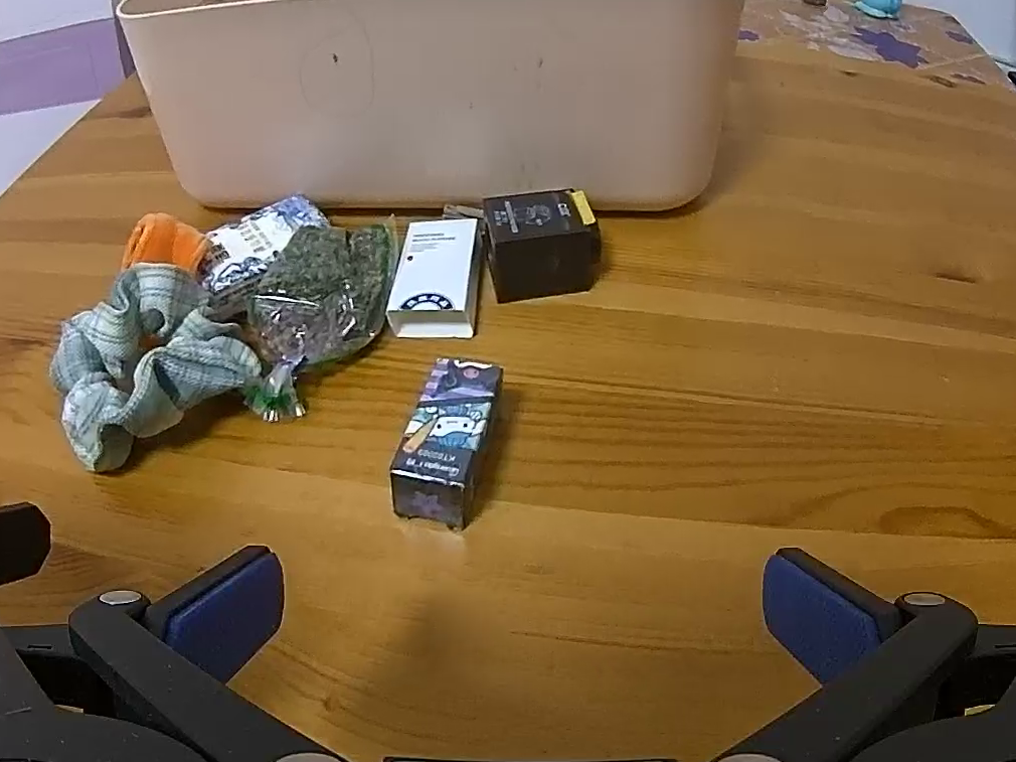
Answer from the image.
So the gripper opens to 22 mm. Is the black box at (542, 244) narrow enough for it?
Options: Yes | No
No
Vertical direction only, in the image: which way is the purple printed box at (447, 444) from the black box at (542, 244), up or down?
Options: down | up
down
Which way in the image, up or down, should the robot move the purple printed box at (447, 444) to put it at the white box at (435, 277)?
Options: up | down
up
